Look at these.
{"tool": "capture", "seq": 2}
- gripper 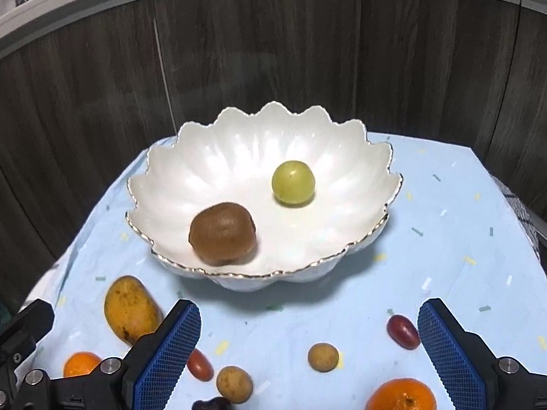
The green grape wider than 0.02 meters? yes
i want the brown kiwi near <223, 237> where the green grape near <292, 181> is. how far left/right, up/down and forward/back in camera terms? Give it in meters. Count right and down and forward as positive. [0.055, -0.054, 0.067]
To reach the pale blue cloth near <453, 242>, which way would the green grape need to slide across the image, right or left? right
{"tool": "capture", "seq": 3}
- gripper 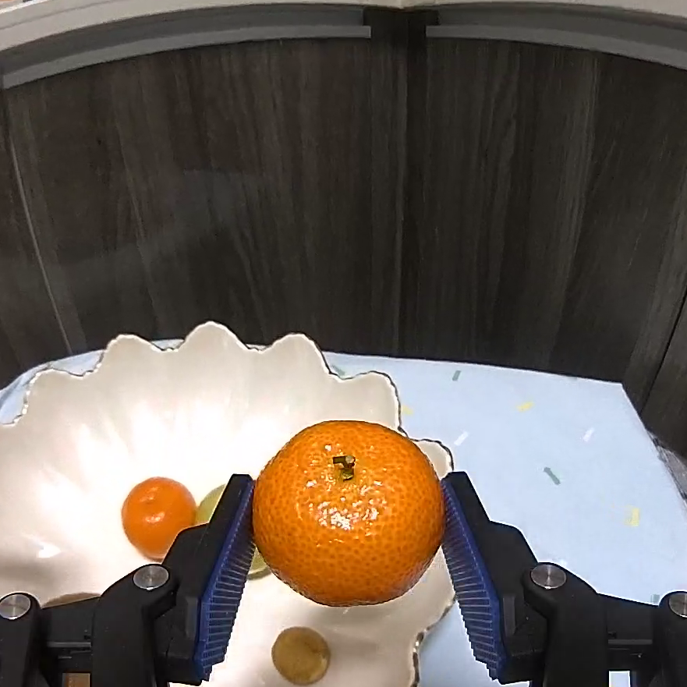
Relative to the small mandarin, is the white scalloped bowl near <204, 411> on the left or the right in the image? left
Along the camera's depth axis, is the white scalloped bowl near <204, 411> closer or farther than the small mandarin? farther
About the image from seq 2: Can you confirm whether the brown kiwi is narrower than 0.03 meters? no
